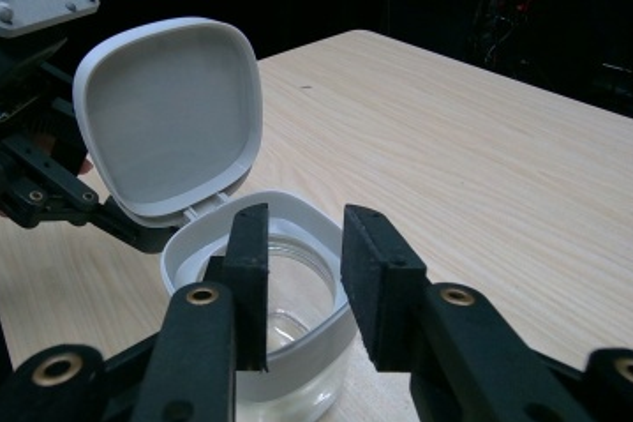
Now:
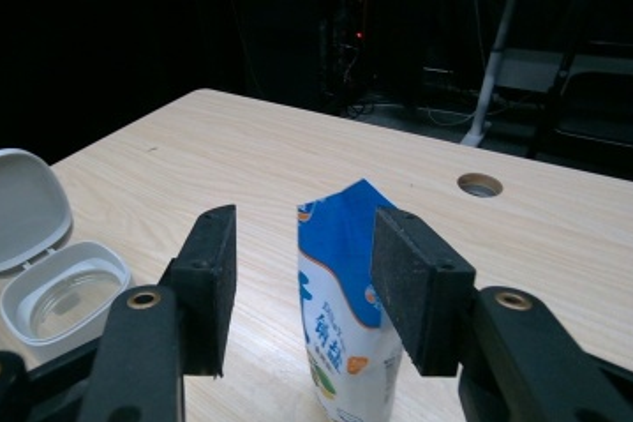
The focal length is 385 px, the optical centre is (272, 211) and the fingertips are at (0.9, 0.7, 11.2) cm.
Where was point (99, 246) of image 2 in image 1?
[299, 202]
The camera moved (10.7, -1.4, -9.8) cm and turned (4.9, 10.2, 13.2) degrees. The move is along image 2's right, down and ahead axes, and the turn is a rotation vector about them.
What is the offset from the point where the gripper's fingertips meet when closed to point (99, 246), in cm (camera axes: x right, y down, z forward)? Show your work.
Same point in image 1: (299, 202)
Lens distortion: small
Corrected for the turn = (299, 202) rotated by (-4.9, -10.2, -13.2) degrees = (232, 237)
Parallax in x = 232 − 99 = 133 px
Pixels from centre = 232 − 272 = -40 px
Depth = (focal length × move right − pixels from centre × move ahead) / parallax = (385 × 10.7 − (-40) × (-9.8)) / 133 = (4119.5 − 392) / 133 = 3727.5 / 133 = 28.0 cm
Right of the camera = (x − centre x) × depth / focal length = (99 − 272) × 28.0 / 385 = -12.6 cm
Down from the camera = (y − centre y) × depth / focal length = (246 − 211) × 28.0 / 385 = 2.5 cm
From the fingertips = (right, down, depth) − fingertips = (-12.6, 2.5, 28.0) − (0.9, 0.7, 11.2) = (-13.5, 1.8, 16.8) cm
Between the fingers? no
